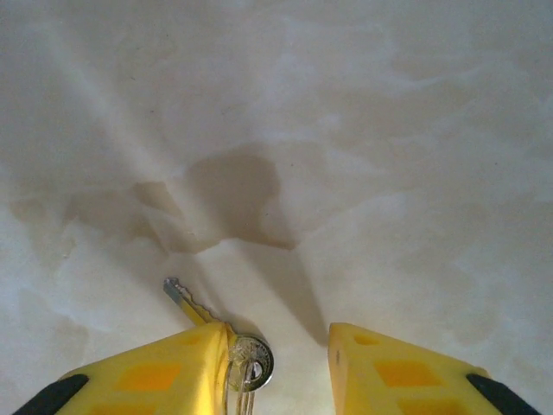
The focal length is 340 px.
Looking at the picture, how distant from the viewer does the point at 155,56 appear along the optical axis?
8.9 cm

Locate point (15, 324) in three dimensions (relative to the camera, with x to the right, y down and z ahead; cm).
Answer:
(-7.7, 3.3, 9.9)

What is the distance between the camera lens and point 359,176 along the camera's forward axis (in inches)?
3.54

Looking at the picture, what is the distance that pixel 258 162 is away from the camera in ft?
0.297

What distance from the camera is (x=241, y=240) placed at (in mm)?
93

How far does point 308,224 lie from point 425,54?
53 mm

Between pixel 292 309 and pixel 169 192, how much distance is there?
0.047 m

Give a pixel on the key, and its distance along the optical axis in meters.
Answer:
[188, 303], 0.096 meters

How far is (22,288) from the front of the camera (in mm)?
97

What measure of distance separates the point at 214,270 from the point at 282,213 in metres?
0.024

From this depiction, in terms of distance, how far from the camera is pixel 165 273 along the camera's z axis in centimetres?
9.5

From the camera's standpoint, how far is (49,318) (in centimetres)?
9.8

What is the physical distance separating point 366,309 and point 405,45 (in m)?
0.070

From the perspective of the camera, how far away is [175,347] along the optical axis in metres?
0.075

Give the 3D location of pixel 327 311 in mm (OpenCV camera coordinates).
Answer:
(14, 28, 94)
